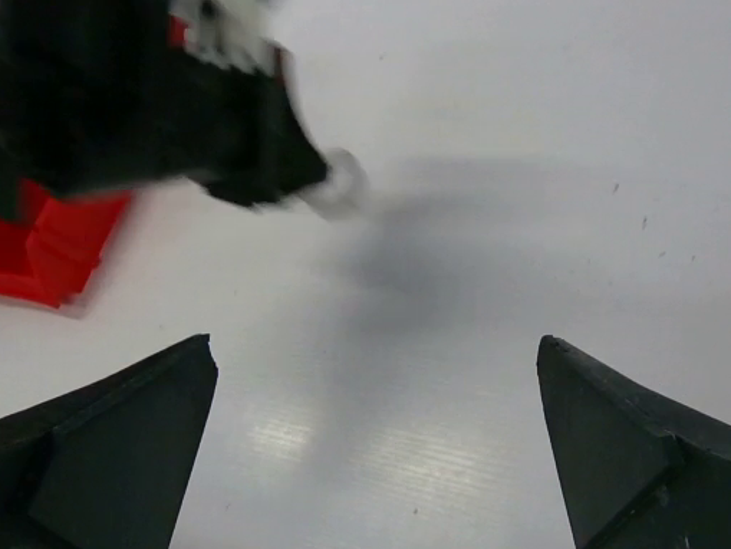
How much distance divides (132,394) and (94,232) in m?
0.52

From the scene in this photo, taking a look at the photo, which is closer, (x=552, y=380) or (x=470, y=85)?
(x=552, y=380)

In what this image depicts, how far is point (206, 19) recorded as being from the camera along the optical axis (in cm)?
24.4

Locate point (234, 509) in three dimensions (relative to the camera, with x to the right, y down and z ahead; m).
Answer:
(-0.097, 0.175, 0.422)

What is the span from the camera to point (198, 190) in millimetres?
578

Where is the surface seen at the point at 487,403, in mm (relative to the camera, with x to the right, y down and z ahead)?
(86, 90, 391)

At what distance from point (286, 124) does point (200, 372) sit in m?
0.21

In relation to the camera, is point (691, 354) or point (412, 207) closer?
point (691, 354)

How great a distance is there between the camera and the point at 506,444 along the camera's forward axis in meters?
0.38

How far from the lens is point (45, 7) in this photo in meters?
0.21

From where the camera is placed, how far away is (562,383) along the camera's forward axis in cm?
12.4

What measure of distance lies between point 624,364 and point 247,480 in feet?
0.94

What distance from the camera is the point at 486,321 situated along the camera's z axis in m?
0.42

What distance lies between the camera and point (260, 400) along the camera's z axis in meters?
0.45

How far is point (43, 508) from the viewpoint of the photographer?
81 mm

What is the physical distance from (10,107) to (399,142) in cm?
34.4

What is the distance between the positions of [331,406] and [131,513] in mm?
330

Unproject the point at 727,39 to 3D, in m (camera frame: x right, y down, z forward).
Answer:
(0.301, -0.195, 0.449)

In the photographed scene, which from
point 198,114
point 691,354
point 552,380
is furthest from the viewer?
point 691,354

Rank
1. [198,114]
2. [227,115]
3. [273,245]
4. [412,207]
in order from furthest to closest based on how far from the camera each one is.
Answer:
[273,245], [412,207], [227,115], [198,114]

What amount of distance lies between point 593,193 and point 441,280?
137mm

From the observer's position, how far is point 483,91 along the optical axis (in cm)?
51.0

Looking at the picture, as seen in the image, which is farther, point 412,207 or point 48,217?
point 48,217
